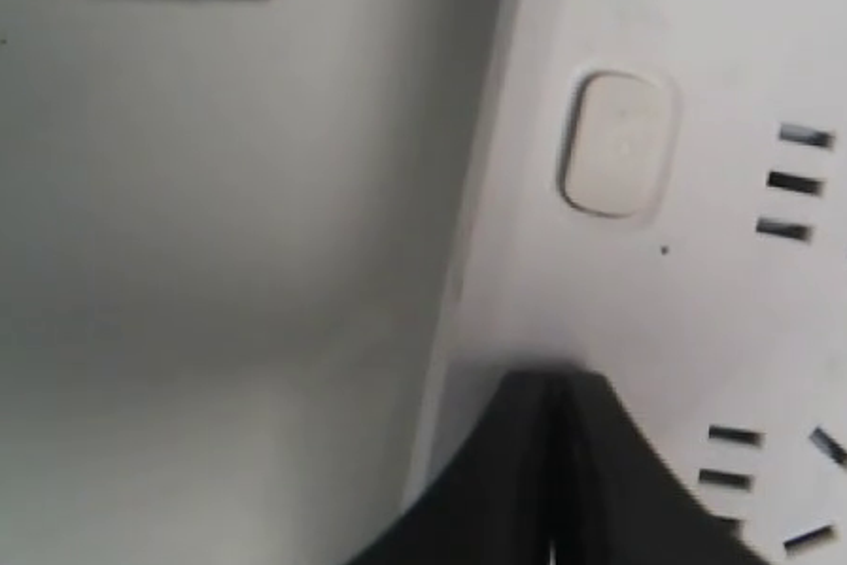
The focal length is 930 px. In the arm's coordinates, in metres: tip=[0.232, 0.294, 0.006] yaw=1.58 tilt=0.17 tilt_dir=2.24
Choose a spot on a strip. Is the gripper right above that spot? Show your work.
Strip: at (751, 46)
Spot straight below the gripper: (532, 421)
Error right in the image ≈ 0.025 m
Error up in the image ≈ 0.055 m
Image right, in the arm's axes = (cos(yaw), sin(yaw)) = (cos(1.58), sin(1.58)) = (-0.009, 1.000)
Image up, in the arm's axes = (-sin(yaw), cos(yaw)) = (-1.000, -0.009)
Move = error right * image right + error up * image up = 0.025 * (-0.009, 1.000) + 0.055 * (-1.000, -0.009) = (-0.055, 0.025) m
New position = tip + move = (0.232, 0.294) + (-0.055, 0.025) = (0.177, 0.319) m
Distance to move = sqrt((-0.055)^2 + 0.025^2) = 0.060 m
Lined up (within 0.02 m)? 0.060 >= 0.02, so no
